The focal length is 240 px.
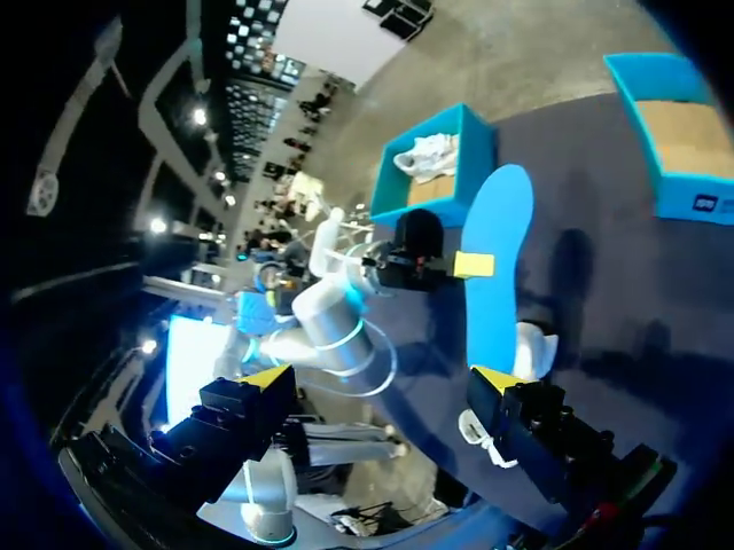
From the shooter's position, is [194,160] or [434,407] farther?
[194,160]

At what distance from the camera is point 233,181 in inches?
218.21

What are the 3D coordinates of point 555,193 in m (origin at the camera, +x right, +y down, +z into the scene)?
(0.365, -0.188, 0.390)

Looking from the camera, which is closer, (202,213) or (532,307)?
(532,307)

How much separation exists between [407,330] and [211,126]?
25.544 ft

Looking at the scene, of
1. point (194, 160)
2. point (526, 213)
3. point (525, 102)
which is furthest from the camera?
point (194, 160)

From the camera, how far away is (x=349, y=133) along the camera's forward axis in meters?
4.377

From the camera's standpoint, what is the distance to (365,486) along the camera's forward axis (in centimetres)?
191.1

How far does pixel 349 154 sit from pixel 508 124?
4159 mm

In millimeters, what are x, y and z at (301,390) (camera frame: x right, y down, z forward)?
(-1458, 1929, 3811)

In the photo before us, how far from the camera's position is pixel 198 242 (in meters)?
5.133

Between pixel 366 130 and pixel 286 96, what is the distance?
147.23 inches

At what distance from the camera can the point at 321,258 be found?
5.565 ft

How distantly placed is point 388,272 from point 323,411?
3.365 metres

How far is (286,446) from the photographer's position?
125.9cm

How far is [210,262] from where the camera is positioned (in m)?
5.321

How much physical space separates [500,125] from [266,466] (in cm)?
96.8

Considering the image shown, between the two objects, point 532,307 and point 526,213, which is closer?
point 526,213

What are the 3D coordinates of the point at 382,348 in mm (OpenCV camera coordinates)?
(-2, 232, 811)

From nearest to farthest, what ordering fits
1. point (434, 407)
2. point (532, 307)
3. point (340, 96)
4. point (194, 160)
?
point (532, 307)
point (434, 407)
point (194, 160)
point (340, 96)

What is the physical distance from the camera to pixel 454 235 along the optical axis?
62.9cm

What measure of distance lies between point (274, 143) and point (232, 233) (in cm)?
284.2

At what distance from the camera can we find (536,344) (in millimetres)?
323
